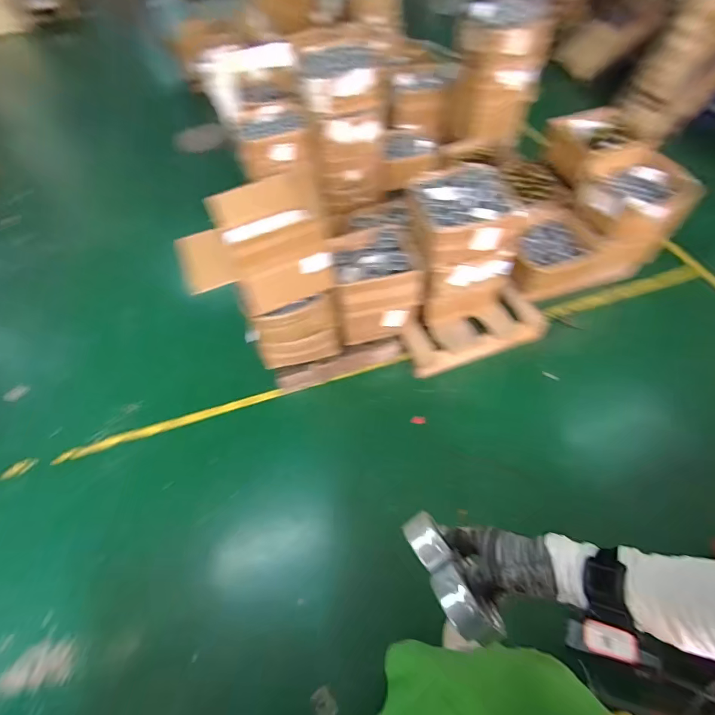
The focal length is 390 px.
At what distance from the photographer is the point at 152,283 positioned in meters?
2.317

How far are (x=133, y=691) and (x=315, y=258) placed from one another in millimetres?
1454

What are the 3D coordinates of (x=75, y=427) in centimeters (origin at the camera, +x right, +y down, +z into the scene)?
(-129.5, 32.0, 180.9)

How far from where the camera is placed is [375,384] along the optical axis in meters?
1.704

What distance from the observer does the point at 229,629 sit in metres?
1.295

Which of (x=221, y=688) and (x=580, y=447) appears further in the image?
(x=580, y=447)

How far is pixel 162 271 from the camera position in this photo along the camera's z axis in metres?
2.343

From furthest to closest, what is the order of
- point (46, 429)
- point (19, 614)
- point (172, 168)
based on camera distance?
1. point (172, 168)
2. point (46, 429)
3. point (19, 614)

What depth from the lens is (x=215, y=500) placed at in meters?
1.584

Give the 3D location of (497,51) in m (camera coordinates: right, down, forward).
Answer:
(0.684, -1.498, 1.928)

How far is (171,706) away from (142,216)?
2.382 metres

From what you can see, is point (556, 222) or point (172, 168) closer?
point (556, 222)

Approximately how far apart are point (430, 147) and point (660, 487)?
1942mm

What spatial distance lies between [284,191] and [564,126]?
1.210 metres

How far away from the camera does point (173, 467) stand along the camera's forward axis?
163.7 centimetres

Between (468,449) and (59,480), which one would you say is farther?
(468,449)

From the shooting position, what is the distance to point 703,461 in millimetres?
1468

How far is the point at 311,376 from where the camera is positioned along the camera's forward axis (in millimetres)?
1711

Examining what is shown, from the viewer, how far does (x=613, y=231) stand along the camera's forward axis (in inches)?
63.04

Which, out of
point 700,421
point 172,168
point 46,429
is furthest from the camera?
point 172,168

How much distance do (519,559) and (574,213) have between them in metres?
1.672

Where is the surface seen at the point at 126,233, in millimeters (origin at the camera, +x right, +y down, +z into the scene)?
(-1392, -747, 2371)

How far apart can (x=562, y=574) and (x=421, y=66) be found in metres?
2.746
